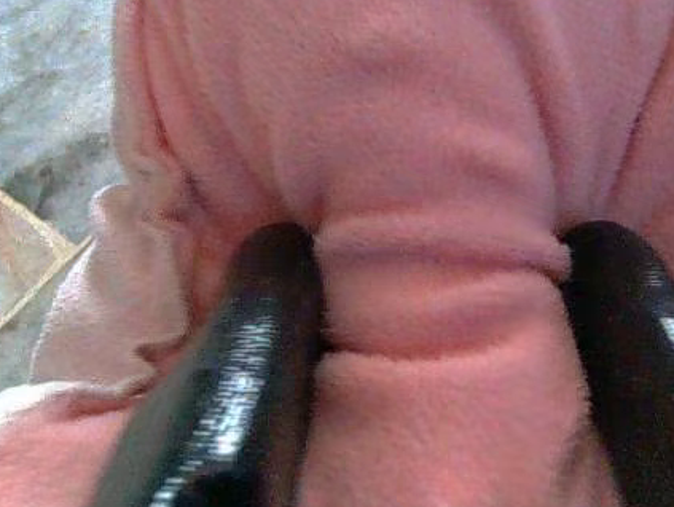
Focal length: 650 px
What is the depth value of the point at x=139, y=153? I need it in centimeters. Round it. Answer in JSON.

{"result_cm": 10}

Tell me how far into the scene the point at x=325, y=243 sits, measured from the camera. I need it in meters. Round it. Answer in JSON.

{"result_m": 0.08}

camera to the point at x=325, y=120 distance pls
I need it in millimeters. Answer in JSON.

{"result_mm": 77}

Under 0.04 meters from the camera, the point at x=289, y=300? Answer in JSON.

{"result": false}

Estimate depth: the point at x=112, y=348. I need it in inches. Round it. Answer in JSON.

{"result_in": 4}

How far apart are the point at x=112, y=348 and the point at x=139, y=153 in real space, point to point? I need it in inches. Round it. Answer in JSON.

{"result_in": 1}

